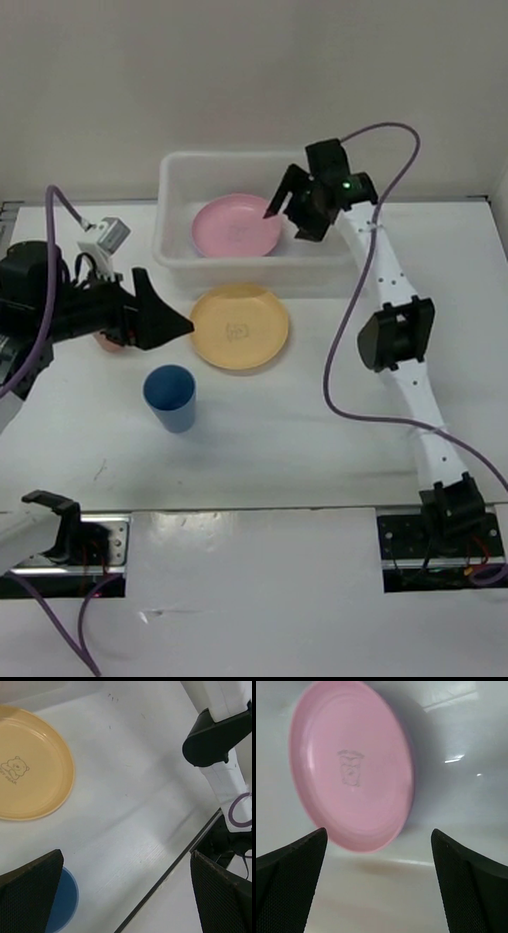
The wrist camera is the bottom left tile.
would 0.33 meters of forward travel leave the gripper short of the yellow-orange plate seen at (5,762)
Answer yes or no. no
From fingertips to the blue cup seen at (67,898), what's the distance in metres? Use a full sentence. The Euclidean distance from the gripper fingertips to the blue cup seen at (67,898) is 0.187 meters.
